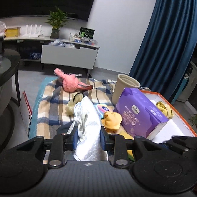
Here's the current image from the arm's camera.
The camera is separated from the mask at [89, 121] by six inches.
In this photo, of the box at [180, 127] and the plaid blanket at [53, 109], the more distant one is the box.
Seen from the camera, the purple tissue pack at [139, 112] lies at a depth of eleven inches.
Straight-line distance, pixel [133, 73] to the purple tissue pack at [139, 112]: sixty-three inches.
